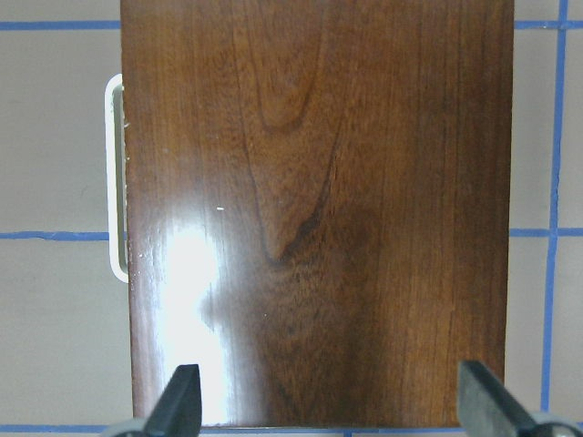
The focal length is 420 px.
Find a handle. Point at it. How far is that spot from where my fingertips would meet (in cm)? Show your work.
Where the fingertips would meet: pixel (326, 371), depth ≈ 16.0 cm
Handle: pixel (114, 90), depth ≈ 36.2 cm
Forward = object depth − fingertip depth = 36.2 − 16.0 = 20.2 cm
Right of the fingertips ≈ -16.6 cm
Down from the fingertips ≈ -16.9 cm
Total distance = √(forward² + right² + down²) = √(20.2² + (-16.6)² + (-16.9)²) = 31.1 cm
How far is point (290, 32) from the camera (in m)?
0.277
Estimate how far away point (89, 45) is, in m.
0.486
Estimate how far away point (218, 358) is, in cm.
29.0
